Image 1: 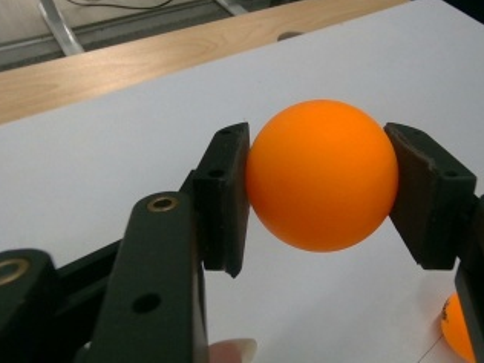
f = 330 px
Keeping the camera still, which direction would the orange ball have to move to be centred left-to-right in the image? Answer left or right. Left
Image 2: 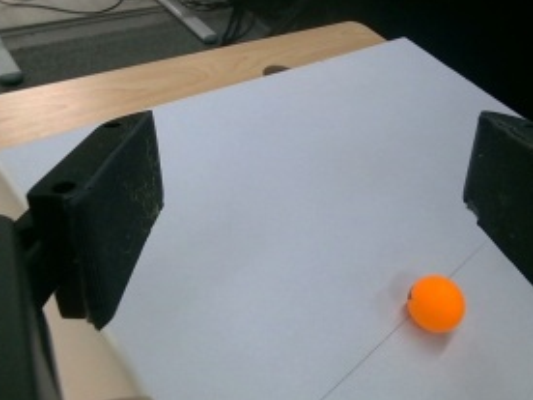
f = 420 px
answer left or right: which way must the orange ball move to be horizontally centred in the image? Left
